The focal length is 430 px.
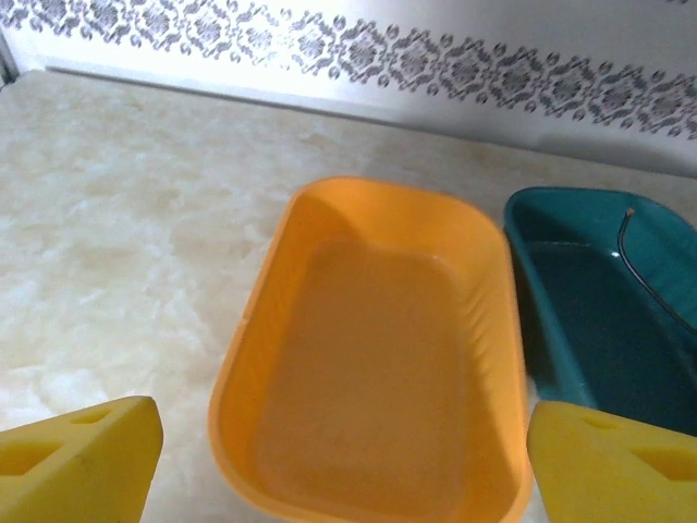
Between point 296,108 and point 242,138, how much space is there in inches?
4.10

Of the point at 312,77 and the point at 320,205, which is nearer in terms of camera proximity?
the point at 320,205

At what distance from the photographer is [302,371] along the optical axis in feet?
0.969

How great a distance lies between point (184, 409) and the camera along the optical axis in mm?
272

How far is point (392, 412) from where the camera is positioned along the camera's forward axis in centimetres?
28.4

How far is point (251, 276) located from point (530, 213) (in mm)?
244

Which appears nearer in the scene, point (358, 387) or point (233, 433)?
point (233, 433)

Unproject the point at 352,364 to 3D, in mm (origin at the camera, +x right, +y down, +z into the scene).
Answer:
(8, 70, 303)

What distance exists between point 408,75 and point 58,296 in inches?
16.62

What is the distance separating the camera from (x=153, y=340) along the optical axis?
301mm

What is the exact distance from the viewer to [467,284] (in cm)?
35.1

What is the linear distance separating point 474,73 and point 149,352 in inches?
17.54

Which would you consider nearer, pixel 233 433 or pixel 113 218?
pixel 233 433

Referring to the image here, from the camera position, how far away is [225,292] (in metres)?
0.335

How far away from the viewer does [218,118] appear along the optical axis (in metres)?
0.493

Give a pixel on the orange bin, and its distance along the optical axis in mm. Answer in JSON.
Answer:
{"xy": [370, 361], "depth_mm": 307}

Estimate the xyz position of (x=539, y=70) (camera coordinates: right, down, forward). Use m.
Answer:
(0.224, -0.220, 0.479)

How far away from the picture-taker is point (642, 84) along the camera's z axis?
478mm
